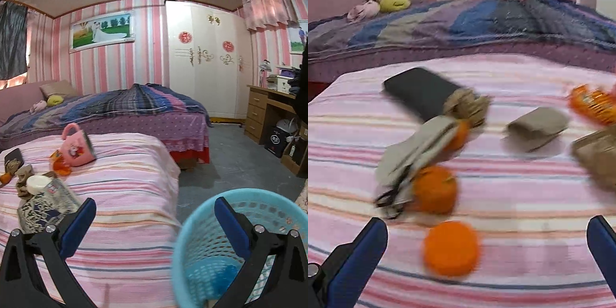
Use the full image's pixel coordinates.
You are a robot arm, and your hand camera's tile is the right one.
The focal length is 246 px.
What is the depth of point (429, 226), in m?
0.180
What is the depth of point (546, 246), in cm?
16.4
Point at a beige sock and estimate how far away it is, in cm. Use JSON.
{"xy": [419, 149], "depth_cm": 19.3}
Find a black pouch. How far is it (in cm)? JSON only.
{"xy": [419, 90], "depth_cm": 33.1}
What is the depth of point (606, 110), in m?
0.278
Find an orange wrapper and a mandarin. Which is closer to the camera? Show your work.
Orange wrapper: at (601, 109), depth ≈ 28.5 cm
Mandarin: at (433, 189), depth ≈ 18.1 cm
Comparison: 18.1 < 28.5
Closer: mandarin
